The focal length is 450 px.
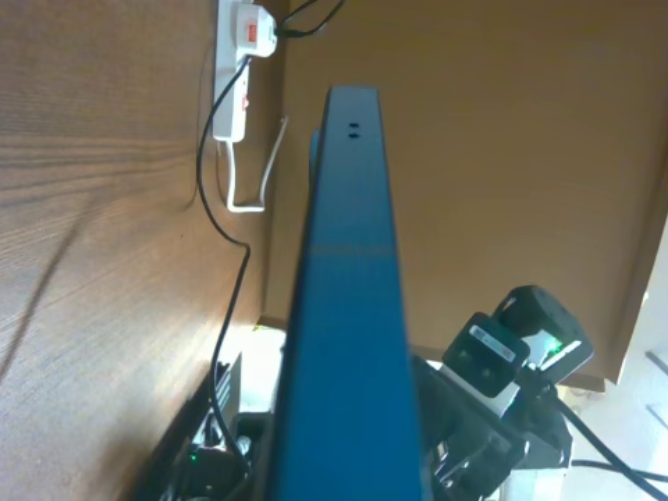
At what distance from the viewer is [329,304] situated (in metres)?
0.07

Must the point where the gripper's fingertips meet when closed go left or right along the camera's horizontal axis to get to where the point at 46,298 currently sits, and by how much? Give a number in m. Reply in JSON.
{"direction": "left", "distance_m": 0.183}

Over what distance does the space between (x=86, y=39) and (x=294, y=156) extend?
664 millimetres

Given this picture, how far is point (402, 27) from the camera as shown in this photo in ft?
2.85

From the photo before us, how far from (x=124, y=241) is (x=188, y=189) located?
13.3cm

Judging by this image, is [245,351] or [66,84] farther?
[245,351]

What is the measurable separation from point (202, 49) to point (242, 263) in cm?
37.2

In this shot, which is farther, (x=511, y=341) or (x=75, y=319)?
(x=75, y=319)

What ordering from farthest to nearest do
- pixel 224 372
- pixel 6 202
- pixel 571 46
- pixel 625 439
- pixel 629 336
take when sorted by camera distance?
pixel 625 439 → pixel 629 336 → pixel 571 46 → pixel 224 372 → pixel 6 202

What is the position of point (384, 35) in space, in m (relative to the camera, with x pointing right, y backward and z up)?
(0.100, -0.876, 0.419)

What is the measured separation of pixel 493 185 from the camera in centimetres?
90.1

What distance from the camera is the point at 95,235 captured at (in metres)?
0.33

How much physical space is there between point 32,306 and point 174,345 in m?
0.25

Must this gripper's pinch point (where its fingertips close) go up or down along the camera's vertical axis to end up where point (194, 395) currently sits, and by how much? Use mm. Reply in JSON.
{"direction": "down", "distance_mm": 161}

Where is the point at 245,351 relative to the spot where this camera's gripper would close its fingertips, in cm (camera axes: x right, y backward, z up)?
(-17.4, -79.3, -16.3)

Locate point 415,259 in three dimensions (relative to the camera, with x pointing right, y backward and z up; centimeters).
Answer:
(17.4, -95.6, -1.9)

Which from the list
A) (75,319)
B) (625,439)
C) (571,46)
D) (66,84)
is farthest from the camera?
(625,439)

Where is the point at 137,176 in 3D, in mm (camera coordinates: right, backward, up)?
(-163, -380, 62)

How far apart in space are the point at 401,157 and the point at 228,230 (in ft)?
1.36

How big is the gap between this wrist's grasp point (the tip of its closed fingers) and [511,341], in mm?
217

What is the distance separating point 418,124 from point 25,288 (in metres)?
0.77

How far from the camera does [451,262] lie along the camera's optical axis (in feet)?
3.10

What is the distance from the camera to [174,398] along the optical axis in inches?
21.04

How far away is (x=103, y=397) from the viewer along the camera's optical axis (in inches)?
14.73

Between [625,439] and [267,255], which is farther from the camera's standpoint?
[625,439]

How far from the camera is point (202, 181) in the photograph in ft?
1.74

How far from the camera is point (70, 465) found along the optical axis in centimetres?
33.8
